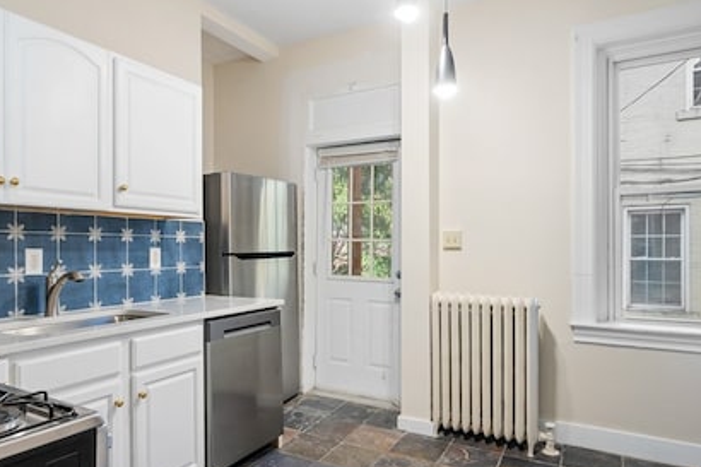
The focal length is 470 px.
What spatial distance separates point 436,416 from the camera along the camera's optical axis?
3.01 meters

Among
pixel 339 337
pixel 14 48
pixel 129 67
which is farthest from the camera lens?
pixel 339 337

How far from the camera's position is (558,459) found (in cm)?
272

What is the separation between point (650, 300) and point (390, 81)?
7.19 ft

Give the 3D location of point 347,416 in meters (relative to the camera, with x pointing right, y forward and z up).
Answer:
(-0.03, 3.30, -1.29)

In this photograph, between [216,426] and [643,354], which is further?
[643,354]

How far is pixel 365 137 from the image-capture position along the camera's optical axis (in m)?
3.58

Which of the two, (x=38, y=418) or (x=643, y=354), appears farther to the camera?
(x=643, y=354)

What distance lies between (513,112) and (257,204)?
182 centimetres

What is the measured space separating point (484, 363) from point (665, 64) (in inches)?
80.7

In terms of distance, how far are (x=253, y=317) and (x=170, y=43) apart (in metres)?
1.72

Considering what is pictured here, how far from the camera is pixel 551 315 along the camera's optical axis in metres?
2.98

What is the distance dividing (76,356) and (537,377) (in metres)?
2.45

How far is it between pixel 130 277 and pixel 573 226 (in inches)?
101

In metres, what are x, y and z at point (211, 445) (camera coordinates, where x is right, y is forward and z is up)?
(-0.68, 2.24, -1.04)

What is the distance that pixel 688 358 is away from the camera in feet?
8.88

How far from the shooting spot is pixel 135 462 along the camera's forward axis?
1.86 meters

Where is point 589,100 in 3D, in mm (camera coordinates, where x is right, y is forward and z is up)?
(1390, 2927, 776)

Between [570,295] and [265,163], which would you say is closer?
[570,295]

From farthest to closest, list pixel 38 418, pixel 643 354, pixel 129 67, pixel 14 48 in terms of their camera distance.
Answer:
pixel 643 354 → pixel 129 67 → pixel 14 48 → pixel 38 418

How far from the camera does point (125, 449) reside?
71.9 inches

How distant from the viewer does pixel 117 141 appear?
2.16m

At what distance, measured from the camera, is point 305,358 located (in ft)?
12.6
